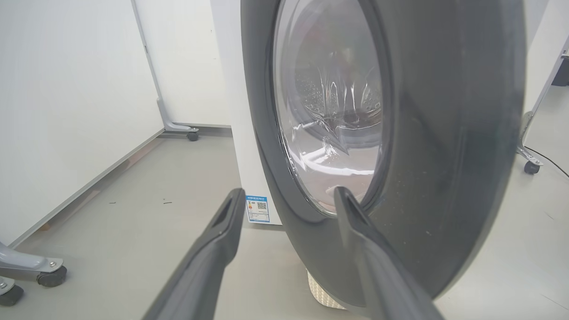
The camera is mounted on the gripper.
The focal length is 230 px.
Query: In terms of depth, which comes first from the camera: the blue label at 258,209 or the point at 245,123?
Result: the point at 245,123
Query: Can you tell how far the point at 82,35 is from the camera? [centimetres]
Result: 74.7 centimetres
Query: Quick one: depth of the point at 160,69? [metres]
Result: 1.073 metres
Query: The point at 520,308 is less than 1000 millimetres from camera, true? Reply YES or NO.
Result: YES
